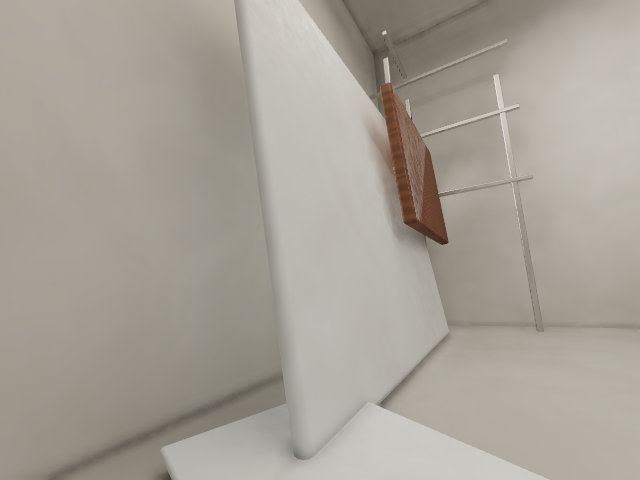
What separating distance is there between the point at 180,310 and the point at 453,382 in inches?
34.65

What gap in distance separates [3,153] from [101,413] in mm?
559

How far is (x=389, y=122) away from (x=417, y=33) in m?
1.87

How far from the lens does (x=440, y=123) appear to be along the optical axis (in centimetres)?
241.0

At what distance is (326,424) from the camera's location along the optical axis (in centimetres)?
56.5

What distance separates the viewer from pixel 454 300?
2203 millimetres

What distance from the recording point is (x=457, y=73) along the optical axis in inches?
93.86

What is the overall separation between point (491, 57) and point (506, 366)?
7.643 feet

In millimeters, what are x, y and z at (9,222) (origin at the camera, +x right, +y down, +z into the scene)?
(-583, -33, 542)

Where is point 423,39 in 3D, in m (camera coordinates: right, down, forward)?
(0.923, -1.788, 2.573)

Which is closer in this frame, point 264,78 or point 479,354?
point 264,78

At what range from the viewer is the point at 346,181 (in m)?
1.02

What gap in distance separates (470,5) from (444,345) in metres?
2.69

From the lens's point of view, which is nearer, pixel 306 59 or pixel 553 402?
pixel 553 402

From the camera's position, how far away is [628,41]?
6.053 ft

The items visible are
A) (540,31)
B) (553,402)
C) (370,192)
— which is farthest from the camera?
(540,31)

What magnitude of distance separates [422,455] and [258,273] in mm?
750

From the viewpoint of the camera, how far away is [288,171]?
0.70 m

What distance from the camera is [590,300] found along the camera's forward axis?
1.80 meters

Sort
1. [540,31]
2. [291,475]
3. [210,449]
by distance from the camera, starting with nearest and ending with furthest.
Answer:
1. [291,475]
2. [210,449]
3. [540,31]

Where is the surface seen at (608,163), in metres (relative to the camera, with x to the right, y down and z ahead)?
(1.829, -0.485, 1.829)

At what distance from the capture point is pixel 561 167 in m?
1.95
